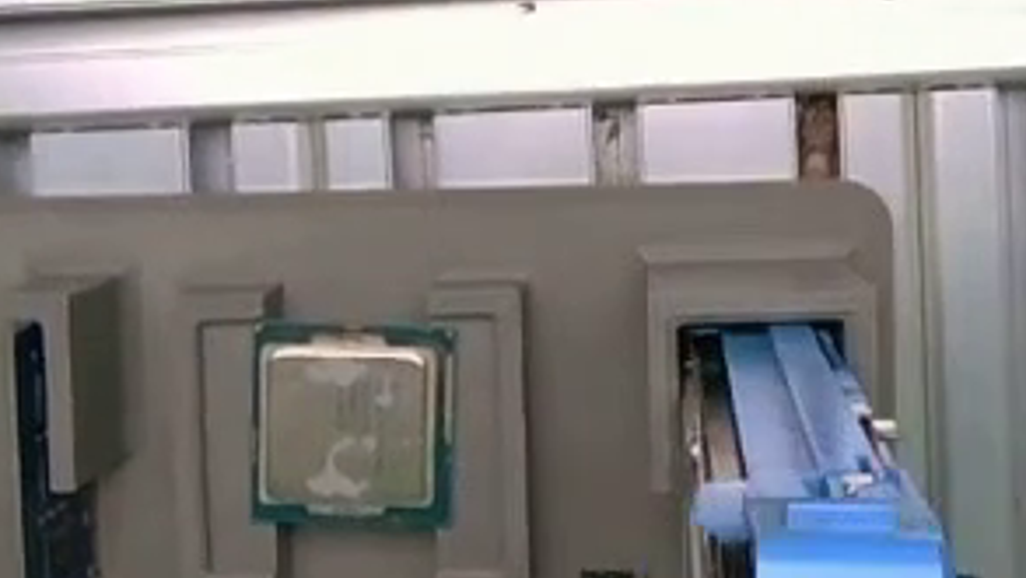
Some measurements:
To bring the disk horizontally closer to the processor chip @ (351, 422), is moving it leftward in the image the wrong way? No
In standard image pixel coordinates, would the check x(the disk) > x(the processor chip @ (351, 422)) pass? Yes
